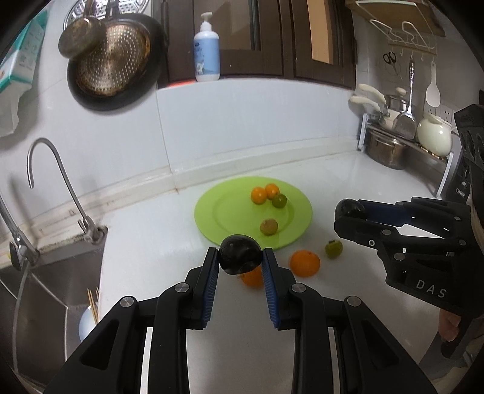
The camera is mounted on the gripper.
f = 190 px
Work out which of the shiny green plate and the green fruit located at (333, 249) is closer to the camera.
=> green fruit
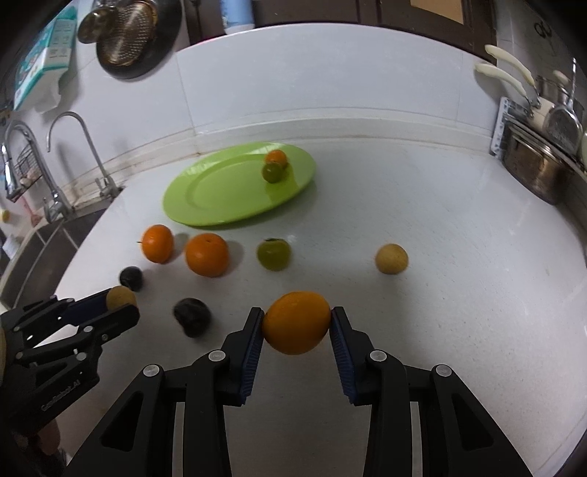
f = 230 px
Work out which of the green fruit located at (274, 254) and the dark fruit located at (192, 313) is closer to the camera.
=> dark fruit
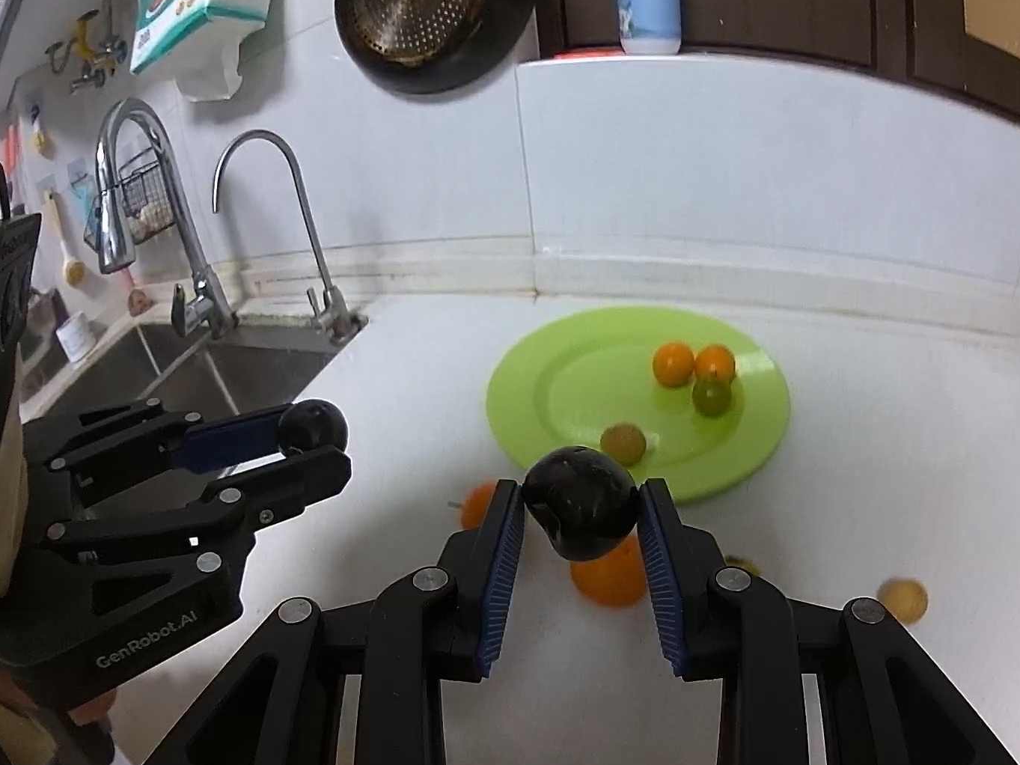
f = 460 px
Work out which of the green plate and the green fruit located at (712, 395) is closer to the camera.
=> green fruit
